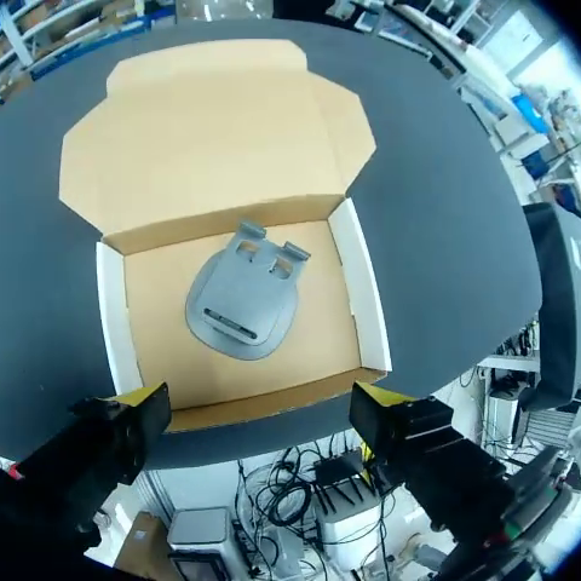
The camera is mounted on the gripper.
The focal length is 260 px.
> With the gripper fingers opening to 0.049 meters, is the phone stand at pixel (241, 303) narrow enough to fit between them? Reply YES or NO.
NO
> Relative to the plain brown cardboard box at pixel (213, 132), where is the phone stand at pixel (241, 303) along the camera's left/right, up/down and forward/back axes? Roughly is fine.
right: 0.02 meters, then down: 0.14 meters, then forward: 0.02 meters
